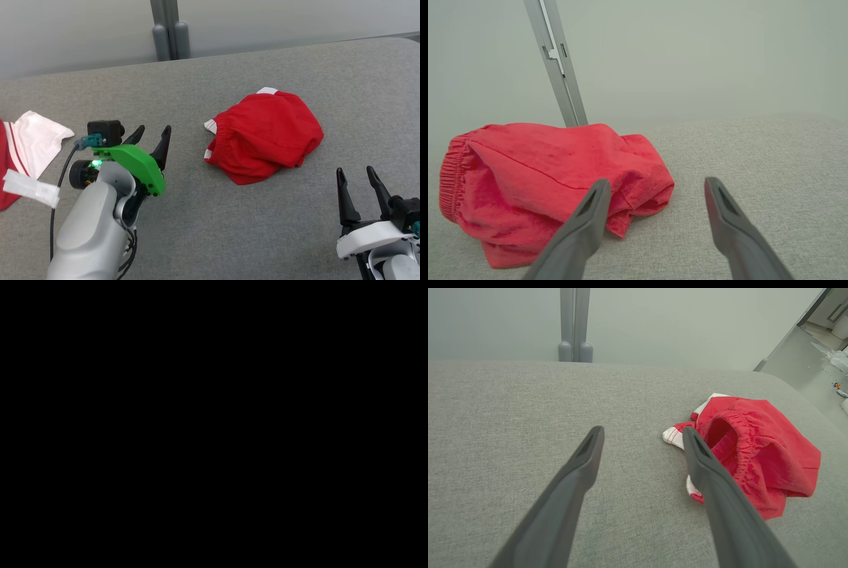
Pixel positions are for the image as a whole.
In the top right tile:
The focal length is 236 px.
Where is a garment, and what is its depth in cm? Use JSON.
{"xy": [543, 172], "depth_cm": 20.4}
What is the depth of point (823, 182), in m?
0.264
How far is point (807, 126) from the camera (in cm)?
39.2
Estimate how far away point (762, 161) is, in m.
0.306
